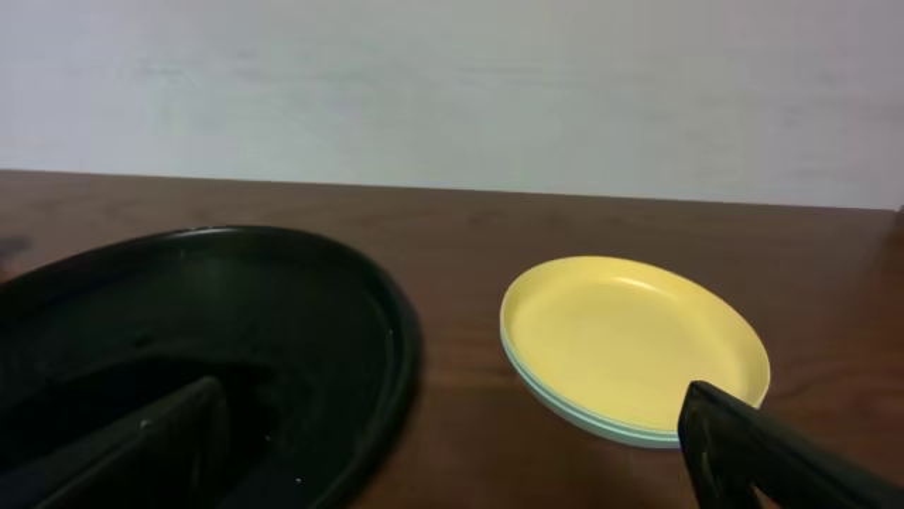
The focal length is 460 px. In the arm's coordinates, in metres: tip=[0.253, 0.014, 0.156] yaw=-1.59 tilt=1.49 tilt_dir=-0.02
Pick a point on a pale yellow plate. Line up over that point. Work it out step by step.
Pale yellow plate: at (619, 332)
Going straight down, the gripper lands: below the image
Error right in the image: about 0.132 m
Error up in the image: about 0.221 m
Image right, in the arm's axes = (cos(yaw), sin(yaw)) = (cos(-1.59), sin(-1.59)) = (-0.019, -1.000)
Image up, in the arm's axes = (-sin(yaw), cos(yaw)) = (1.000, -0.019)
Move = error right * image right + error up * image up = 0.132 * (-0.019, -1.000) + 0.221 * (1.000, -0.019) = (0.218, -0.136) m
Goal = tip + move = (0.253, 0.014) + (0.218, -0.136) = (0.471, -0.122) m
Distance to move = sqrt(0.218^2 + (-0.136)^2) = 0.257 m
Lined up already (within 0.02 m)? 0.257 >= 0.02, so no
